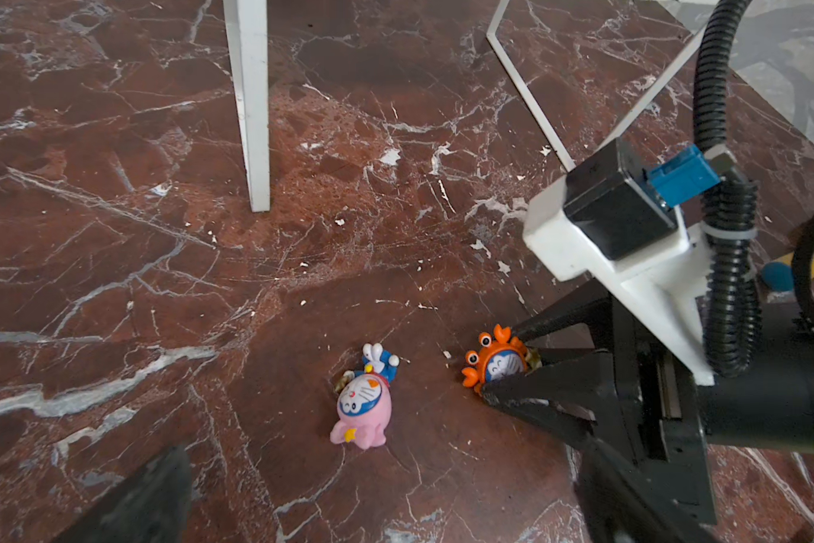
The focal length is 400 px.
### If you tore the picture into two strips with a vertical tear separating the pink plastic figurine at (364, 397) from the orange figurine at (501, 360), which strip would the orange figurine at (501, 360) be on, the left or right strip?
right

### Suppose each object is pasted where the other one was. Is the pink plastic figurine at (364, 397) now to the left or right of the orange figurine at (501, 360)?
right

